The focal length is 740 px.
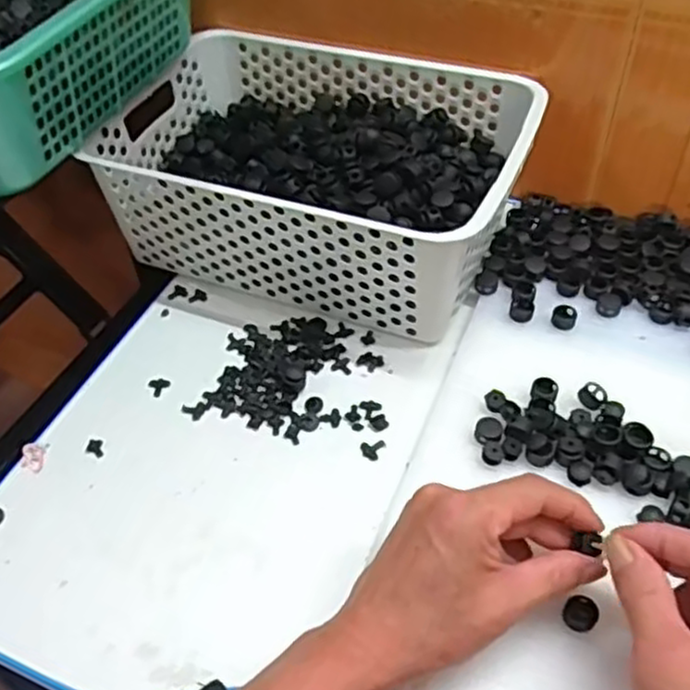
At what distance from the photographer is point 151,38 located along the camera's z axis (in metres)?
0.544

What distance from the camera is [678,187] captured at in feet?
1.884

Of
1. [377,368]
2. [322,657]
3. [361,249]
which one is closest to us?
[322,657]

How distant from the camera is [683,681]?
0.979 feet

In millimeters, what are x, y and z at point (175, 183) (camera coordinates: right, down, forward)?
(-117, -111, 509)

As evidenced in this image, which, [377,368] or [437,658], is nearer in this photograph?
[437,658]

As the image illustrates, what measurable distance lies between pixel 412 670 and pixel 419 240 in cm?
24.3

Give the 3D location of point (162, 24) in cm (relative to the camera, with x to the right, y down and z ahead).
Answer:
(-13.6, -23.9, 55.0)

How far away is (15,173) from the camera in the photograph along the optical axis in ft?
1.556

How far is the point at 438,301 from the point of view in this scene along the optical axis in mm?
502

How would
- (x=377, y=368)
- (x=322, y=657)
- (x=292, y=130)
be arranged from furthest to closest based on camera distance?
1. (x=292, y=130)
2. (x=377, y=368)
3. (x=322, y=657)

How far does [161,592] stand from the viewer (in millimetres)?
423

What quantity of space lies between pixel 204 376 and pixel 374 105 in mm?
270

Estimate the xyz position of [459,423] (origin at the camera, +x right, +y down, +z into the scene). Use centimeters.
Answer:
(7.4, 5.1, 48.0)

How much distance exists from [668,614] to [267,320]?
338mm

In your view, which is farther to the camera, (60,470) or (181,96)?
(181,96)

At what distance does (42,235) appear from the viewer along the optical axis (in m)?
1.094

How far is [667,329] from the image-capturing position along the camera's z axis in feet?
1.699

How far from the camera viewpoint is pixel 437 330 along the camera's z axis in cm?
53.3

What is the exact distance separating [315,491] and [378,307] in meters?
0.140

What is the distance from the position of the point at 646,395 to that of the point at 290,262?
0.841 ft

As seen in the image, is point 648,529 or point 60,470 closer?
point 648,529

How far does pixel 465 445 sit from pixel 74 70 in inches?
13.73
